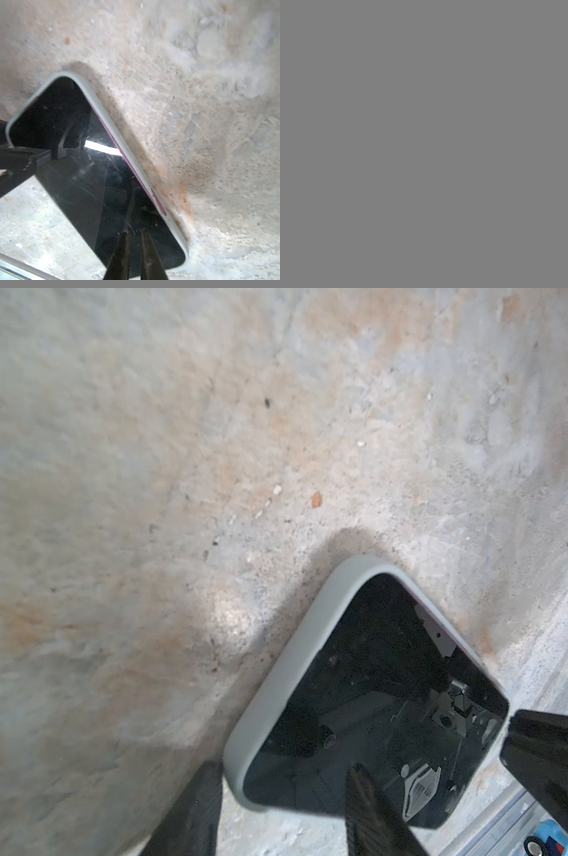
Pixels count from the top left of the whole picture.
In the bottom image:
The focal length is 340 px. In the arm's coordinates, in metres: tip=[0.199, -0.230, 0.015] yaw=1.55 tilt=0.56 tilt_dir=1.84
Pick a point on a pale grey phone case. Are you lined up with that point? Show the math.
Pale grey phone case: at (277, 673)
Where the gripper would land: (278, 777)
Offset right in the picture ~ 0.002 m
Offset up in the picture ~ 0.027 m
Picture right, in the arm's axes = (cos(yaw), sin(yaw)) = (cos(1.55), sin(1.55)) = (0.021, 1.000)
Picture up, in the arm's axes = (-sin(yaw), cos(yaw)) = (-1.000, 0.021)
Move = offset right * picture right + offset up * picture up = 0.002 * (0.021, 1.000) + 0.027 * (-1.000, 0.021) = (-0.027, 0.003) m
New position = tip + move = (0.199, -0.230) + (-0.027, 0.003) = (0.172, -0.227) m
Distance to move = sqrt((-0.027)**2 + 0.003**2) = 0.027 m
Lined up (within 0.02 m)? 0.027 >= 0.02, so no
